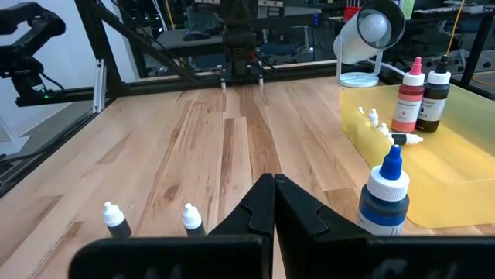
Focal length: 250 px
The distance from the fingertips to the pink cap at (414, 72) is 38 centimeters.
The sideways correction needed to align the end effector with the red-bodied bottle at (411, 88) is 24 centimeters right.
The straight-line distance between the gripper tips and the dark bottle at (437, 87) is 40 centimeters.
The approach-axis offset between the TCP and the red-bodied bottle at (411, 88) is 29 centimeters.
